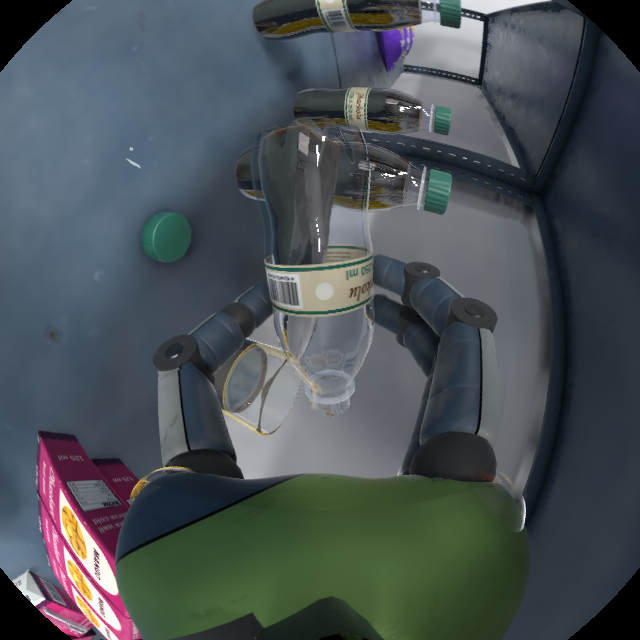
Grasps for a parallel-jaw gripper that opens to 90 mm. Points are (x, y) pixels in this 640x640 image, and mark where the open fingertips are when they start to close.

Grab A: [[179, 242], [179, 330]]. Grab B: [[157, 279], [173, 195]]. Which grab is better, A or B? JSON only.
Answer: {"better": "B", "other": "finger_hits_object"}

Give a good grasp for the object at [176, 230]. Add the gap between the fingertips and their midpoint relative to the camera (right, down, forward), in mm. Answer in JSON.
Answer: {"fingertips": [[157, 277], [171, 196]], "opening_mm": 53, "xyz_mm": [-98, -52, 125]}

